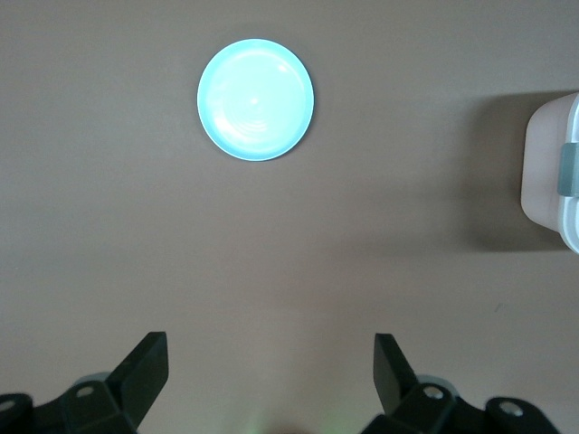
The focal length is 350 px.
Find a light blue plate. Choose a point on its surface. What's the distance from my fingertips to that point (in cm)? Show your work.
Where the fingertips would meet: pixel (270, 353), depth ≈ 16.4 cm
Light blue plate: pixel (256, 90), depth ≈ 56.3 cm
Forward = object depth − fingertip depth = 56.3 − 16.4 = 39.9 cm
Right of the fingertips ≈ -4.8 cm
Down from the fingertips ≈ -27.1 cm
Total distance = √(forward² + right² + down²) = √(39.9² + (-4.8)² + (-27.1)²) = 48.5 cm
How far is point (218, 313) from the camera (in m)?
0.643
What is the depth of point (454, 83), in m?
0.549
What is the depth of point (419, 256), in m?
0.604
